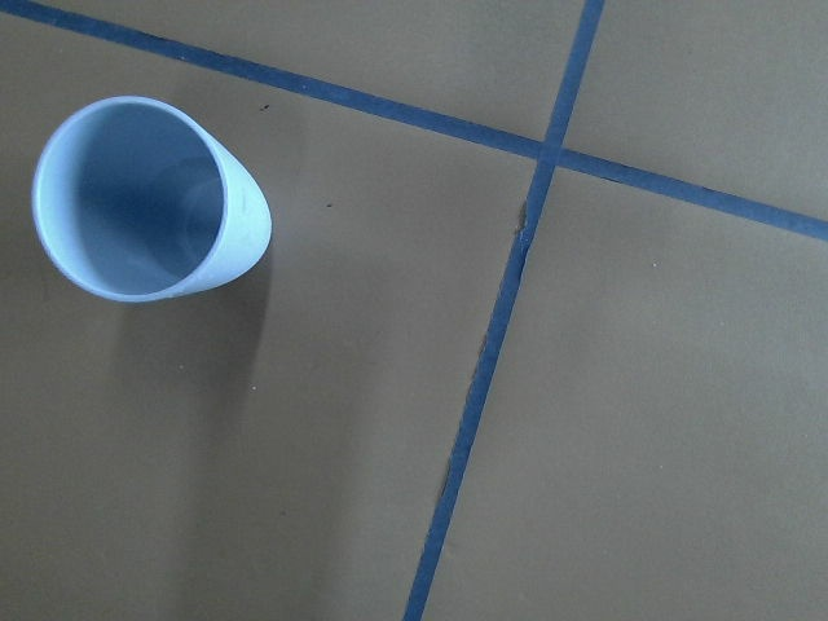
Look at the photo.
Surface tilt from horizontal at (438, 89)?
0 deg
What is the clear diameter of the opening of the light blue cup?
7 cm
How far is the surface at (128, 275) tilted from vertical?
3 deg
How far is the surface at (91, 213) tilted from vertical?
3 deg
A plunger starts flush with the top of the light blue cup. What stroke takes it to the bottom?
10 cm
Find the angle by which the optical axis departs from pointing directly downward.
3 deg
